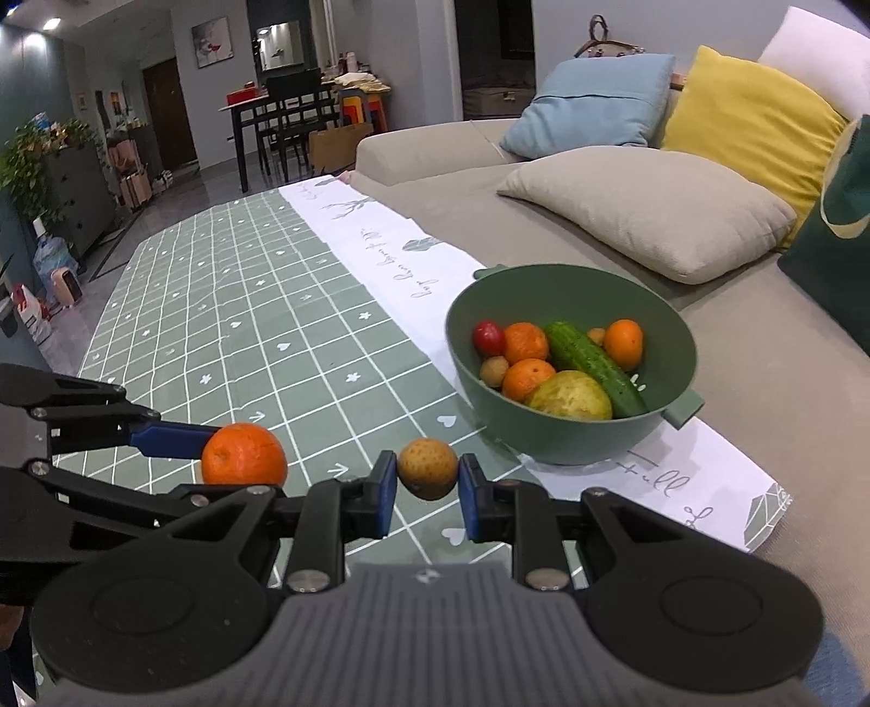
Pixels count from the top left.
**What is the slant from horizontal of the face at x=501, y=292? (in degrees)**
68°.

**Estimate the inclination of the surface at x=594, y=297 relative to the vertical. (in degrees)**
25°.

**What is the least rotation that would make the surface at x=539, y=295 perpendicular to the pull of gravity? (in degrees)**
69°.

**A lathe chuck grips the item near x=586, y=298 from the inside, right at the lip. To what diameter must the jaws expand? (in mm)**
186 millimetres.

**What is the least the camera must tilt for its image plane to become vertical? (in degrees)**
39°.

